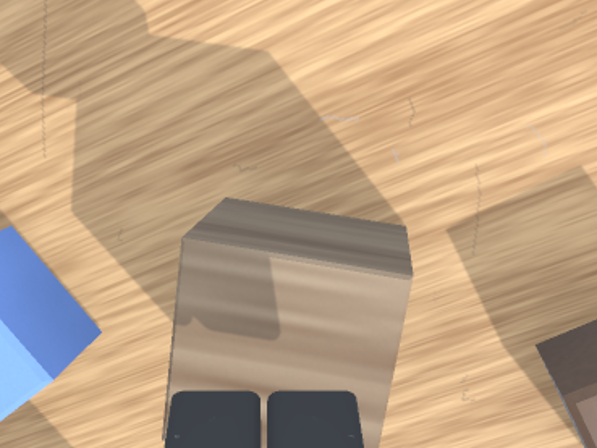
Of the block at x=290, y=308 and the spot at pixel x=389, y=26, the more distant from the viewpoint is the spot at pixel x=389, y=26.
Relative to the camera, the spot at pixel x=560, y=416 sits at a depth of 0.156 meters.
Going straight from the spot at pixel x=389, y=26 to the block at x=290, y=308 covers 0.058 meters.
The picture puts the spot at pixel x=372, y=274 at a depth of 0.116 meters.
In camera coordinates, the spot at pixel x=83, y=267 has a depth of 0.160 meters.
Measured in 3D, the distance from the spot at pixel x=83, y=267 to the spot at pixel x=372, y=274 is 0.073 meters.
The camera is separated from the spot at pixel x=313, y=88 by 0.147 meters.
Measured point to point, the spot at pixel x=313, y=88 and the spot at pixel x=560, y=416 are 0.084 meters apart.
